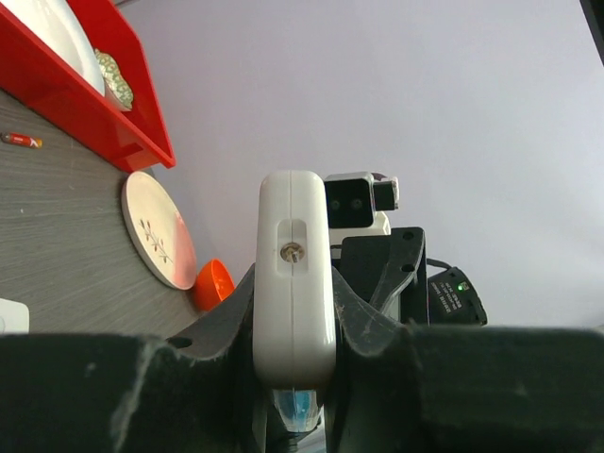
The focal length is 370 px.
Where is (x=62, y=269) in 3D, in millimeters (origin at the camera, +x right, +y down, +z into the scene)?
(-238, 41, 363)

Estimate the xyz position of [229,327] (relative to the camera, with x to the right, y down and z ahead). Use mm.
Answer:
(-15, 21, 77)

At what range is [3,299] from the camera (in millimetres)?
283

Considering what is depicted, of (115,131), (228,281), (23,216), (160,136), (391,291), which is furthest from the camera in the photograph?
(228,281)

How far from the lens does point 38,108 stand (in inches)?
16.15

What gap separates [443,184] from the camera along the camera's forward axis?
742 mm

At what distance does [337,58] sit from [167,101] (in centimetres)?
35.1

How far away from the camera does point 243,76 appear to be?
0.736 meters

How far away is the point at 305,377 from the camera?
7.0 centimetres

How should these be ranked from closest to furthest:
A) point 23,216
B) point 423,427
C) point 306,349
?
point 423,427 < point 306,349 < point 23,216

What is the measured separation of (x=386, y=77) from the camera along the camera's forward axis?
28.81 inches

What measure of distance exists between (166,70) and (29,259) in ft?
1.762

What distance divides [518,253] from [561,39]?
431 mm

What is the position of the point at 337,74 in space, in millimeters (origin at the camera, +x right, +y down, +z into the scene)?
(68, -307, 733)

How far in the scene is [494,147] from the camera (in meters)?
0.736

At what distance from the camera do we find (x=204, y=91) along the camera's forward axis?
2.424ft

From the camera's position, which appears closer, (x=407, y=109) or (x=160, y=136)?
(x=160, y=136)

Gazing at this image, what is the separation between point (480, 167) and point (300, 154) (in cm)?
36.2

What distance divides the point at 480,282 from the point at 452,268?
498 mm

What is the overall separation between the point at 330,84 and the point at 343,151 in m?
0.135

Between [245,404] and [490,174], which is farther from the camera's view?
[490,174]

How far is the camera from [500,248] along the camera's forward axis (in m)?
0.747

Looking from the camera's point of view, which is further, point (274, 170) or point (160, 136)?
point (274, 170)
